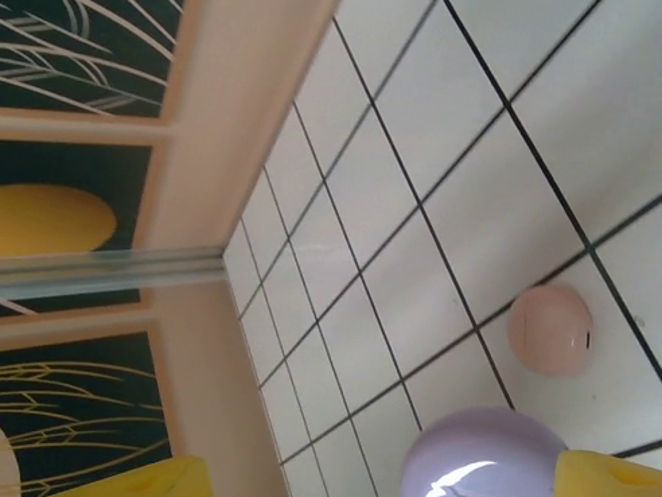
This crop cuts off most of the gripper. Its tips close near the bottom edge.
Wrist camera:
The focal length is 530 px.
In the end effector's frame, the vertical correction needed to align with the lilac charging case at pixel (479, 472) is 26 millimetres down.
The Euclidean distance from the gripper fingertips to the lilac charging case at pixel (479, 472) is 45 millimetres.
